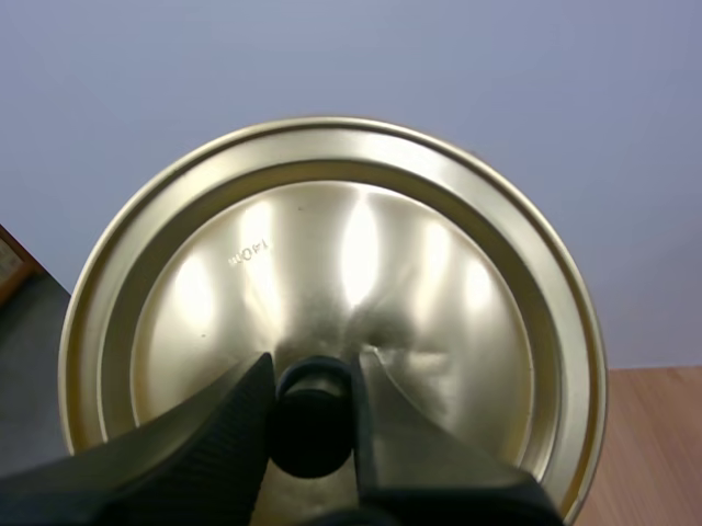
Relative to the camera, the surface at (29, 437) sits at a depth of 154.6cm.
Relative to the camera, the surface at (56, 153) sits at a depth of 34.1cm.
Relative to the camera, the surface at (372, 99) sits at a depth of 30.0cm.
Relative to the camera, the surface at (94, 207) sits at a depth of 37.9cm.
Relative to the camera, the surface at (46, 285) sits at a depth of 222.4cm.
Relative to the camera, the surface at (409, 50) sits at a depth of 27.7cm.
